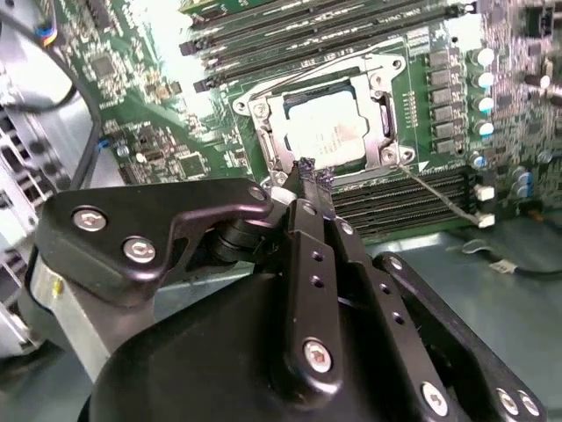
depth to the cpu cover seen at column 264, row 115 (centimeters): 21.1
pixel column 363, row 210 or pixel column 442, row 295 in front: pixel column 442, row 295
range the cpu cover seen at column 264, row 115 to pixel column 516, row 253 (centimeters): 17.5
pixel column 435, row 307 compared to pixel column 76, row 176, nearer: pixel column 435, row 307
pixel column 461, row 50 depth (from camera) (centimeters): 19.1
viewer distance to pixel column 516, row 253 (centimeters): 21.1
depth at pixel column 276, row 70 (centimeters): 20.2
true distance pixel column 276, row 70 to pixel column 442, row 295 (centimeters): 16.2
